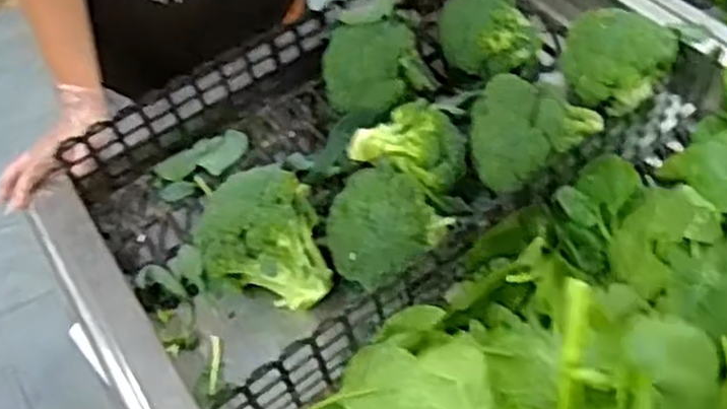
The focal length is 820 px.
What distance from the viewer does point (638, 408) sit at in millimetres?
389

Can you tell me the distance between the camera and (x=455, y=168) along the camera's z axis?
2.955 feet

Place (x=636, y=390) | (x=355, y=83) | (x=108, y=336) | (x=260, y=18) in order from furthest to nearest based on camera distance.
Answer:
1. (x=260, y=18)
2. (x=355, y=83)
3. (x=108, y=336)
4. (x=636, y=390)

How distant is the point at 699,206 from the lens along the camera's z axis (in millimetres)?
800

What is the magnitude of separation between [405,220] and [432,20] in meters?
0.41

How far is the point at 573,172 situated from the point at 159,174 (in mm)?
517

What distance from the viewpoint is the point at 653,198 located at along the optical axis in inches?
33.72

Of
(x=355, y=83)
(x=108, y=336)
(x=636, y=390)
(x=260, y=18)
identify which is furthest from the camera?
(x=260, y=18)

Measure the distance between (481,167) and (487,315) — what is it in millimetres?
191

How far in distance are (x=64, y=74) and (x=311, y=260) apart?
0.40 m

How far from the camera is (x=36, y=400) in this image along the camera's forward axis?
1.75m

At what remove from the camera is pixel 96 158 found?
0.99 meters

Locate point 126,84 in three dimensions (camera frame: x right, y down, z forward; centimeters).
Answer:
(-31.9, -16.2, 109.7)

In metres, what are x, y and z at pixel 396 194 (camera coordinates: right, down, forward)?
(0.034, -0.011, 0.848)

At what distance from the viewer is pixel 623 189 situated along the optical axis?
88.0 centimetres

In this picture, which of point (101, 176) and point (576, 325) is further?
point (101, 176)

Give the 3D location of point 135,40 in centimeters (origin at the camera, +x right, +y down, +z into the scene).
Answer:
(-30.2, -21.8, 107.8)

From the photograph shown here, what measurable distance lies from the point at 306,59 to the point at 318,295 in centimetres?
35.8

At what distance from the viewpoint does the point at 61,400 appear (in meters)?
1.76

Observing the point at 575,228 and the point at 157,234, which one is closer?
the point at 575,228

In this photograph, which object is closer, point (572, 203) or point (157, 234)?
point (572, 203)

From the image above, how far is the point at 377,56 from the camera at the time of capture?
94.6 cm

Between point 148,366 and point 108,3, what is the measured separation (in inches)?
19.55
